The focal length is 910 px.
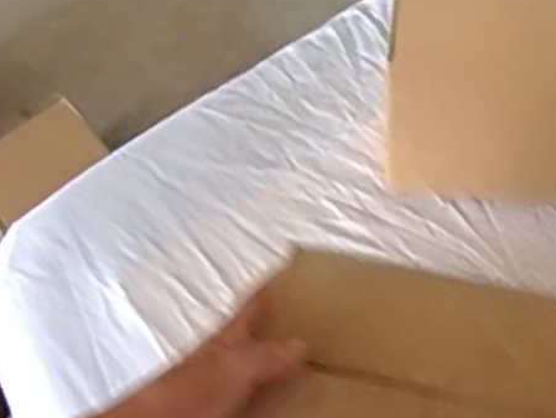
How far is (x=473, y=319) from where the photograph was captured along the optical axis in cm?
49.3

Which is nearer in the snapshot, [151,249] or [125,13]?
[151,249]

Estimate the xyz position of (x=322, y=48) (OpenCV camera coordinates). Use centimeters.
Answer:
(4.1, -14.5, 83.7)

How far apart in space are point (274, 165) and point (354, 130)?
7.6 cm

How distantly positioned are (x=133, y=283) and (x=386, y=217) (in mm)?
212

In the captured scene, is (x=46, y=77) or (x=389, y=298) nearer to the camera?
(x=389, y=298)

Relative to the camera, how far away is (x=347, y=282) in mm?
513

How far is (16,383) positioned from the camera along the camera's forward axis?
0.745 m

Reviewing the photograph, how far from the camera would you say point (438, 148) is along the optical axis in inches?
27.35

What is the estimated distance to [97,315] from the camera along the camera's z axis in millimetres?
751

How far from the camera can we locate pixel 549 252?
723mm

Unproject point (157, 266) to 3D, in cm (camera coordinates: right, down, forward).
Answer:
(-9.9, 4.7, 76.1)

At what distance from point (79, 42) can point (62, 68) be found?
0.064 m

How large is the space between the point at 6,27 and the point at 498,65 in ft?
4.278

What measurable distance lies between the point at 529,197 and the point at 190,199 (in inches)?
11.15

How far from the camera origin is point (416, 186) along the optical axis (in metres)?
0.741

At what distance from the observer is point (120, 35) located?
1.711 meters

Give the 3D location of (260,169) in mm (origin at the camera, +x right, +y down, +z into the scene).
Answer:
(-15, -34, 790)

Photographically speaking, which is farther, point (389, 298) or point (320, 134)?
point (320, 134)

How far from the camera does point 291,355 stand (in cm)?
49.1

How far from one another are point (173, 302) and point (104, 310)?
2.34 inches

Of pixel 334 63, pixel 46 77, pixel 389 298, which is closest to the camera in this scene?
pixel 389 298

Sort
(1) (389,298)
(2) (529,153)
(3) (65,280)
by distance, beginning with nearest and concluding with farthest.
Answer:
(1) (389,298)
(2) (529,153)
(3) (65,280)
